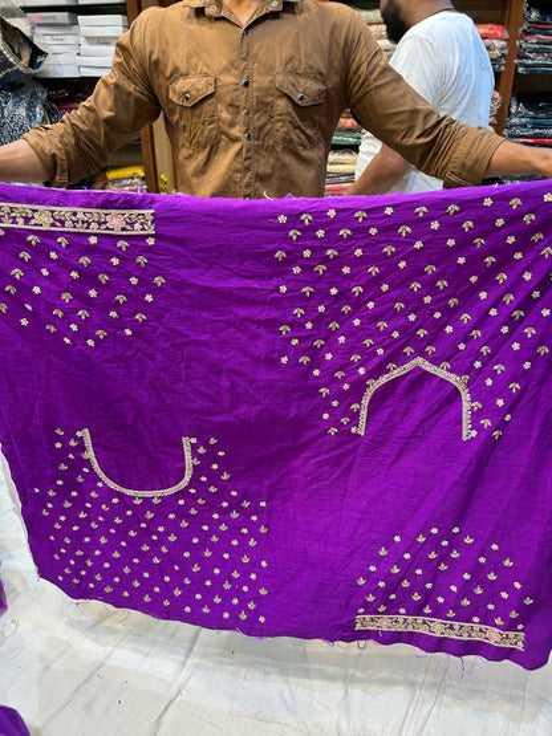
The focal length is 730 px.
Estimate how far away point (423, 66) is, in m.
1.804
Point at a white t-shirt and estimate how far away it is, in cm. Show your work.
Position in the image: (441, 81)
Edges: (398, 191), (465, 15)
Apparent size = sqrt((465 - 398)^2 + (191 - 15)^2) = 188 px
Actual size: about 47.3 cm
Distance = focal length * actual size / apparent size = 730 * 47.3 / 188 = 183.7 cm
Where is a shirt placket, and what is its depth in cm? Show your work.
Position in the image: (247, 114)
Edges: (246, 27), (247, 198)
Apparent size = sqrt((247 - 246)^2 + (198 - 27)^2) = 171 px
Actual size: about 35.8 cm
Distance = focal length * actual size / apparent size = 730 * 35.8 / 171 = 152.8 cm
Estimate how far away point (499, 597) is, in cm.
148.6
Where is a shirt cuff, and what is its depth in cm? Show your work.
Position in the image: (49, 154)
Edges: (35, 127), (65, 186)
Apparent size = sqrt((65 - 35)^2 + (186 - 127)^2) = 66 px
Actual size: about 13.7 cm
Distance = focal length * actual size / apparent size = 730 * 13.7 / 66 = 151.5 cm
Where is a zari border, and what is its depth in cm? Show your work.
Position in the image: (442, 629)
Edges: (356, 619), (524, 639)
Apparent size = sqrt((524 - 356)^2 + (639 - 619)^2) = 169 px
Actual size: about 35.4 cm
Distance = focal length * actual size / apparent size = 730 * 35.4 / 169 = 152.9 cm
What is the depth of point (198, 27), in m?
1.521
